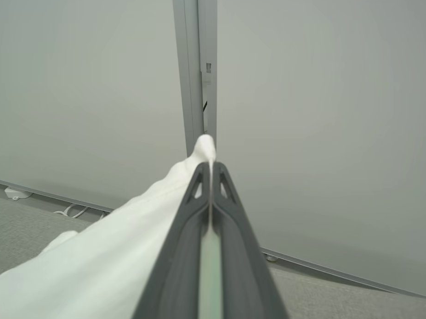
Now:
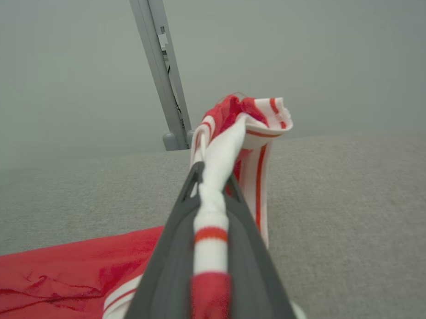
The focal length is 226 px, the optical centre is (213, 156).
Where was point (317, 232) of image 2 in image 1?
out of view
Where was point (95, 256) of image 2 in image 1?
out of view
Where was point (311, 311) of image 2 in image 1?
out of view
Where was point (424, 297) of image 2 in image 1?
out of view
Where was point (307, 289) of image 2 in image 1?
out of view
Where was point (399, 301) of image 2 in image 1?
out of view
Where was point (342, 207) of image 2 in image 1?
out of view
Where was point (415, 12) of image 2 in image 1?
out of view
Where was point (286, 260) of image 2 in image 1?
out of view
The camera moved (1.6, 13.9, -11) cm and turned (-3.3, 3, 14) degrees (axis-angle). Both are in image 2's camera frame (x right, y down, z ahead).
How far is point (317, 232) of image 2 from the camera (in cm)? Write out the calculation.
Same point in image 1: out of view, so can't triangulate
Estimated depth ≈ 18.8 cm
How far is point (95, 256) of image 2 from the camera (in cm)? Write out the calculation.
Same point in image 1: out of view, so can't triangulate
Estimated depth ≈ 18.3 cm
